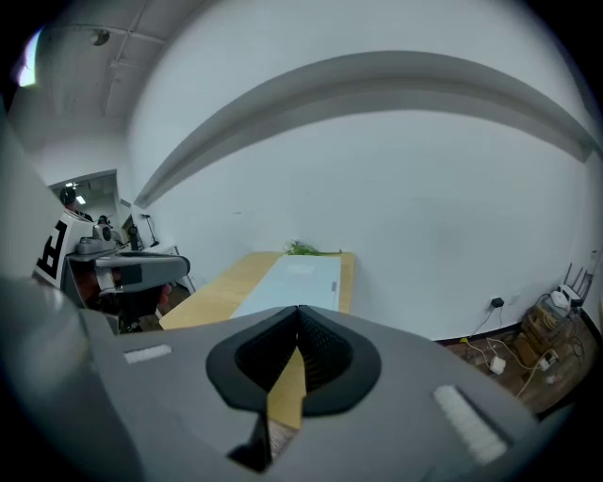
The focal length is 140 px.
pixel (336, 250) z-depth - 72.7 centimetres.
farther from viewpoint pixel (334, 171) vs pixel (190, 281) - Pixel (190, 281).
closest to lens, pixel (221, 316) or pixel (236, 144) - Pixel (221, 316).
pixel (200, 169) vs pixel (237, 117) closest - Pixel (237, 117).
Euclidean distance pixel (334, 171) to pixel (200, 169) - 99.7 centimetres.
